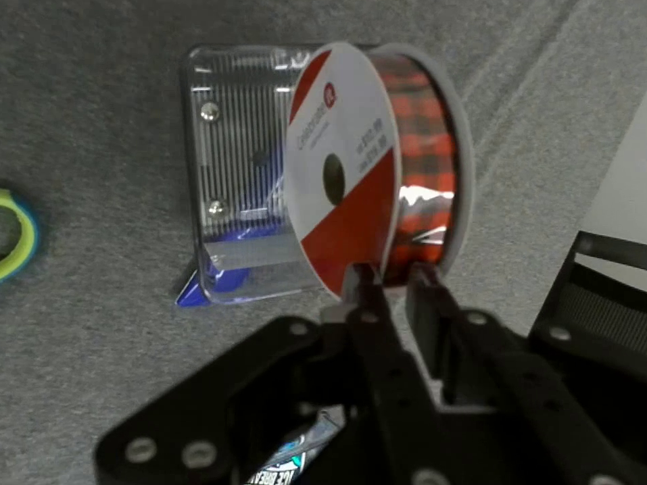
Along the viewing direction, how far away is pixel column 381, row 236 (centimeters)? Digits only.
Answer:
16.4
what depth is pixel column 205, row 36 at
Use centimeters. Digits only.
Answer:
24.5
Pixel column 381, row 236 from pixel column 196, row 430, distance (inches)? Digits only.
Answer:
3.7
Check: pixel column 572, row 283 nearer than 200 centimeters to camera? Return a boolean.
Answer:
true
